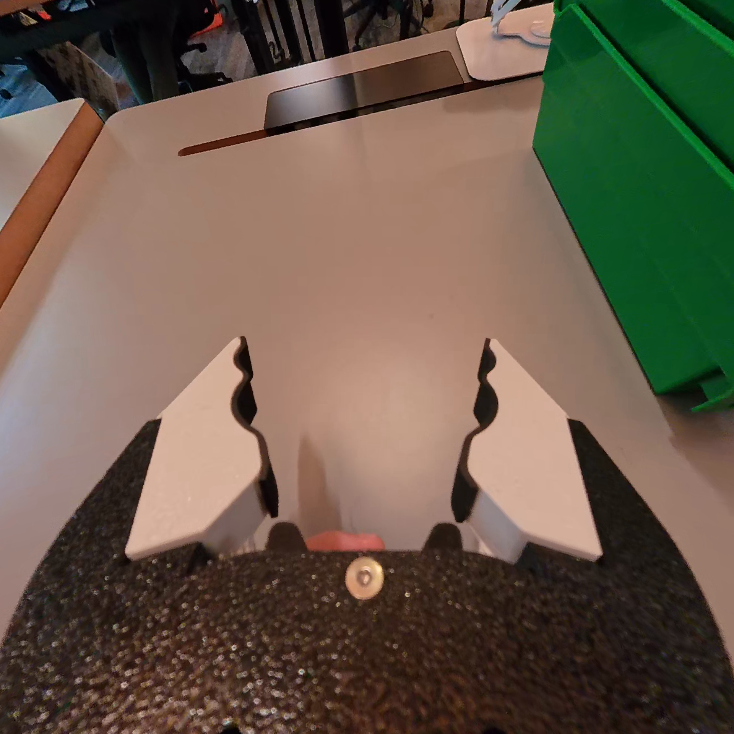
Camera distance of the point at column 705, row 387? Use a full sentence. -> The depth of the point at column 705, row 387 is 6.1 inches.
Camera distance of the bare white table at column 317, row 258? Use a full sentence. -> The depth of the bare white table at column 317, row 258 is 11.1 inches.
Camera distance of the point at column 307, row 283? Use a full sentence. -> The depth of the point at column 307, row 283 is 10.7 inches.
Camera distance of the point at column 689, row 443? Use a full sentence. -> The depth of the point at column 689, row 443 is 6.8 inches.
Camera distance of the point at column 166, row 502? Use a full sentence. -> The depth of the point at column 166, row 502 is 2.6 inches.
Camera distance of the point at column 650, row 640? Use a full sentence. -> The depth of the point at column 650, row 640 is 1.8 inches.
